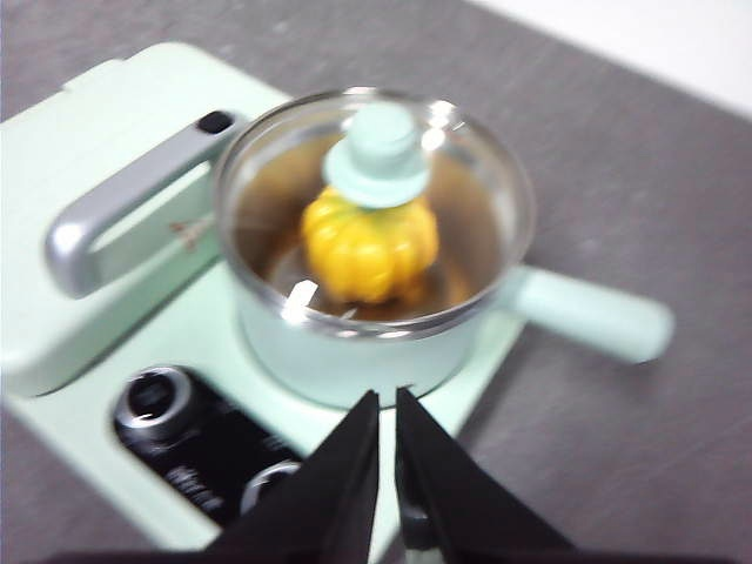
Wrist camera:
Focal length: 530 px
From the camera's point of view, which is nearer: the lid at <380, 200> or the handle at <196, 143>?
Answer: lid
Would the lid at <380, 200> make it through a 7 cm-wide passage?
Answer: No
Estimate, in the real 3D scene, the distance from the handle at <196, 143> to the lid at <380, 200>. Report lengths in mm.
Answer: 120
